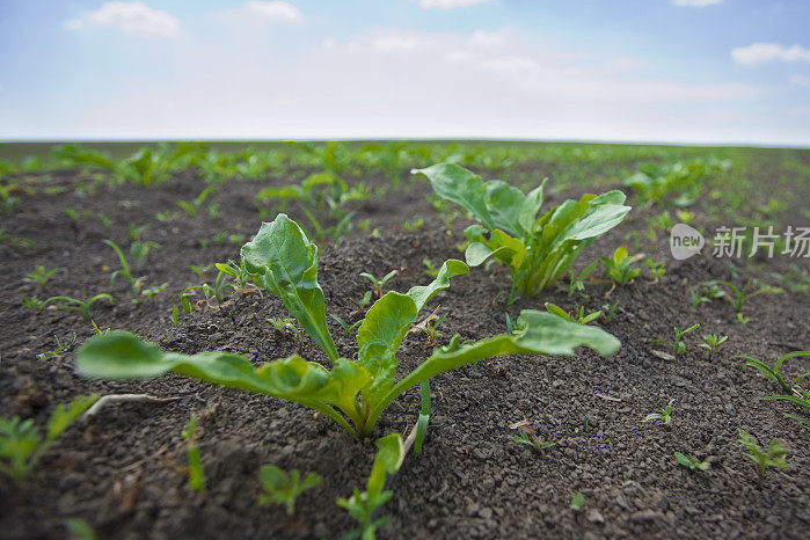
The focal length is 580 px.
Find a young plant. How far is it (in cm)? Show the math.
Location: (344, 377)
Opposite edges: (80, 349), (613, 340)
Size in pixels = √((613 - 80)² + (349 - 340)²) = 533 px
True size ≈ 20.7 cm
Distance = focal length · true size / size in pixels = 580 · 20.7 / 533 = 22.5 cm
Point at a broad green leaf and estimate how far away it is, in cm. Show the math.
Location: (228, 371)
Opposite edges: (78, 350), (365, 385)
Size in pixels = √((365 - 78)² + (385 - 350)²) = 289 px
True size ≈ 10.0 cm
Distance = focal length · true size / size in pixels = 580 · 10.0 / 289 = 20.1 cm
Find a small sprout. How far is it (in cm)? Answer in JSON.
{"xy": [780, 378], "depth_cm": 30.9}
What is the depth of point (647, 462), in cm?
26.3
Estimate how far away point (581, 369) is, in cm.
31.8
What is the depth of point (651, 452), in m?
0.269
